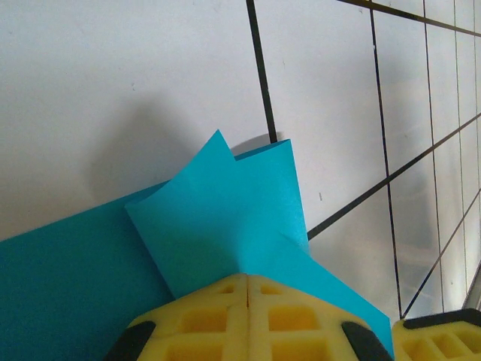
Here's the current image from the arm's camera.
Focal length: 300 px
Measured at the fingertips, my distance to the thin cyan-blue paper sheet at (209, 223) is 1.0 in.
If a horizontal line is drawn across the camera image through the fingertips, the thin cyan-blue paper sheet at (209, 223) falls above it.
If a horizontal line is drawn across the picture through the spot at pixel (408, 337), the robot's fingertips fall above it.
